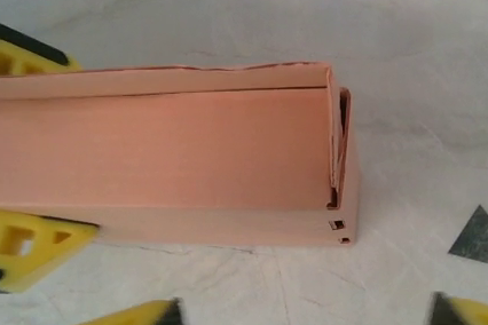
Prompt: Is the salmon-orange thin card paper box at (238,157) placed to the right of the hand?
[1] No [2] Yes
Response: [1] No

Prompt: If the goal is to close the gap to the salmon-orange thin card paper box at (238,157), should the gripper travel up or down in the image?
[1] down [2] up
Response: [2] up

